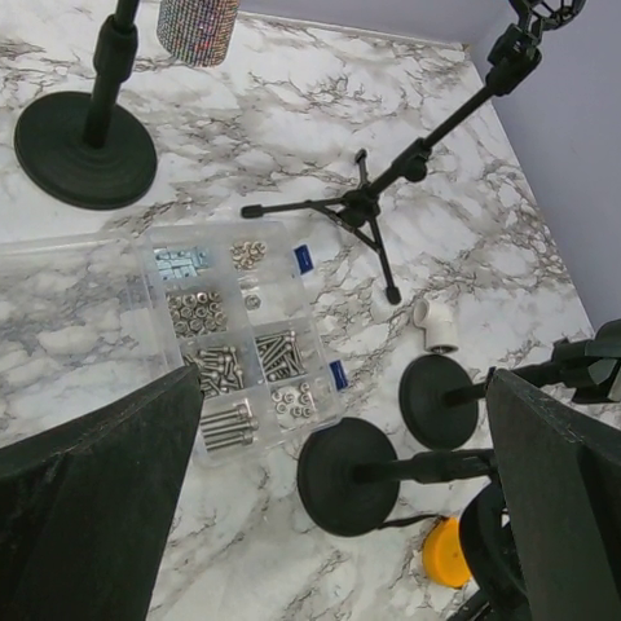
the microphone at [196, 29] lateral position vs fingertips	Left: 8.3 cm.
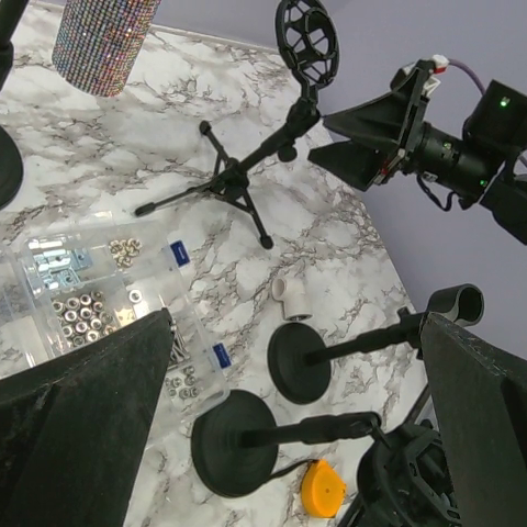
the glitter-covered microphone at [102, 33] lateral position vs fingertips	Left: 10.2 cm.
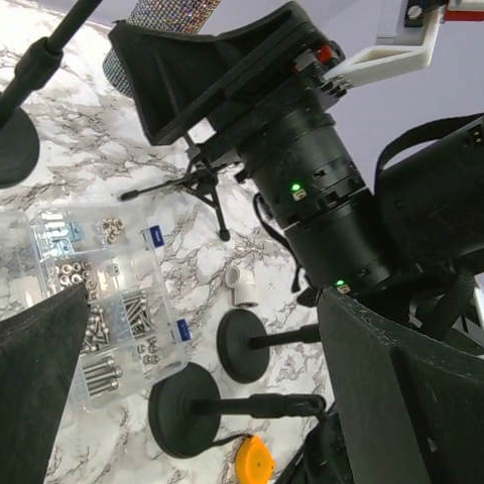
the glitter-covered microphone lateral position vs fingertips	Left: 2.1 cm.
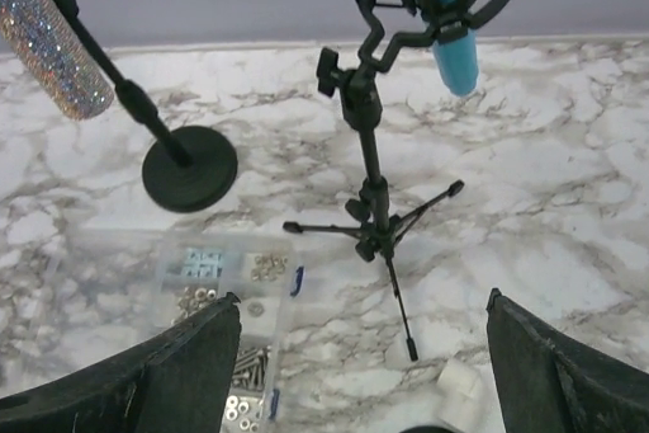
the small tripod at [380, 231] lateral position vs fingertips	Right: 0.6 cm.
